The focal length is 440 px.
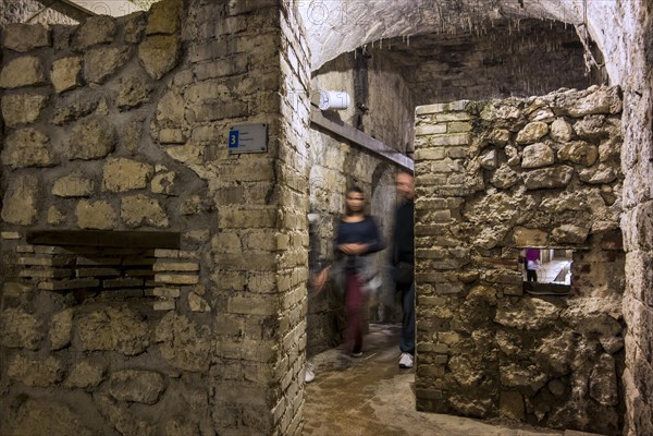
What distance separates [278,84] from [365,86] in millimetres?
3809

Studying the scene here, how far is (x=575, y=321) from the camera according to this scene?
2.97m

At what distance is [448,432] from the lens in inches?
118

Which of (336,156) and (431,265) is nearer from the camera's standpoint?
(431,265)

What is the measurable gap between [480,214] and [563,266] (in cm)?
487

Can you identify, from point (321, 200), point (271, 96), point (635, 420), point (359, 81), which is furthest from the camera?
point (359, 81)

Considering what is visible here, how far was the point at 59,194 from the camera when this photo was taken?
2.37 metres

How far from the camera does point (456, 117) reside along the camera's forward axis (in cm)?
334

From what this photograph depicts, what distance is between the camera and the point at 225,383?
2.05 m

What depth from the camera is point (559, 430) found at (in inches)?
119

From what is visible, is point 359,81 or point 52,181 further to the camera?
point 359,81

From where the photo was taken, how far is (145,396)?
2.18 meters

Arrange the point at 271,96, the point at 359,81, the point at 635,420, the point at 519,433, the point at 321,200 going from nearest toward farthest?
the point at 271,96
the point at 635,420
the point at 519,433
the point at 321,200
the point at 359,81

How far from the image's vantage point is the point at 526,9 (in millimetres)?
3562

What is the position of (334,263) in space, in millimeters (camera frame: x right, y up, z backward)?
(91, -503, -4926)

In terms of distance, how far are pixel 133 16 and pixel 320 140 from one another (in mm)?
2499

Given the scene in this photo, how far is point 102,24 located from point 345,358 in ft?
11.8

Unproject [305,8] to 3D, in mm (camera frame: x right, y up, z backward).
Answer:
(-150, 1478, -3123)

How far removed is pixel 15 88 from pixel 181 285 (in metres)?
1.49

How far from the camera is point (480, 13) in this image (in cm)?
384

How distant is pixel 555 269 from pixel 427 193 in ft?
14.9

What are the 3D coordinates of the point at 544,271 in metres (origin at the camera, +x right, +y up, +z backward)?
(3.23, -0.80, -6.55)

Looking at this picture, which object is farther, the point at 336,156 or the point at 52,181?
the point at 336,156
